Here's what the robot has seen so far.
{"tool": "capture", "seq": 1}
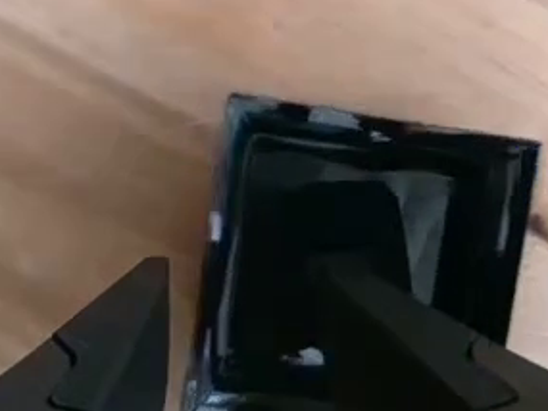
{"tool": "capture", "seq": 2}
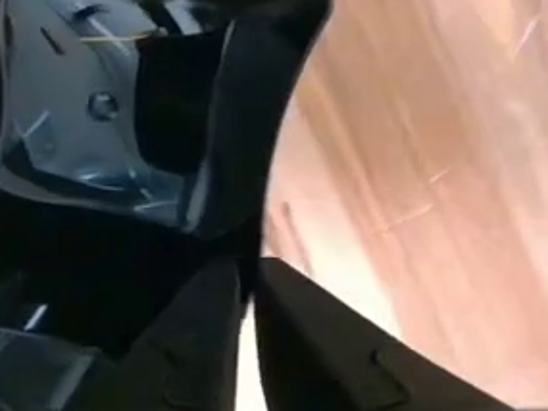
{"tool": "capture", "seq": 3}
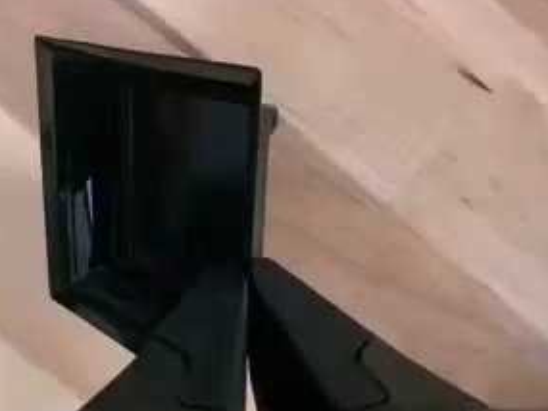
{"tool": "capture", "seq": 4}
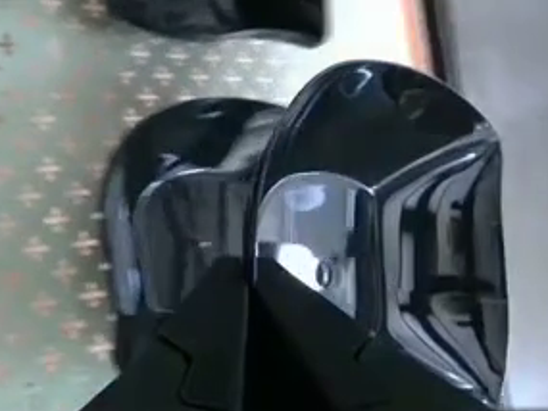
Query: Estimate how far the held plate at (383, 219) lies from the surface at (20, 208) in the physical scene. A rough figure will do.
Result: The distance is about 0.10 m.
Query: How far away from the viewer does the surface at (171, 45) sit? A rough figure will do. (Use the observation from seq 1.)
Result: Roughly 0.12 m.
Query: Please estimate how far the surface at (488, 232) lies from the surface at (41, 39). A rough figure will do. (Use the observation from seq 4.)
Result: Roughly 0.14 m in a straight line.
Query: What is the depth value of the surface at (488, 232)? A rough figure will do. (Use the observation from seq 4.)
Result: It's 0.14 m away.
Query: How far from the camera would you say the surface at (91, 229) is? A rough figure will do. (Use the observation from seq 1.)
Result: It's about 0.12 m away.
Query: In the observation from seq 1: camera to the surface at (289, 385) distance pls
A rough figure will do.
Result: 0.13 m from the camera.
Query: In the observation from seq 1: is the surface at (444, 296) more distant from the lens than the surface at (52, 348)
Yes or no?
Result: Yes
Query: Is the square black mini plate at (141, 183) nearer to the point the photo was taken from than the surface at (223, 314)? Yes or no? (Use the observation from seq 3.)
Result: No
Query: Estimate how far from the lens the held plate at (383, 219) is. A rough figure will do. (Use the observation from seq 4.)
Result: Depth: 0.13 m.
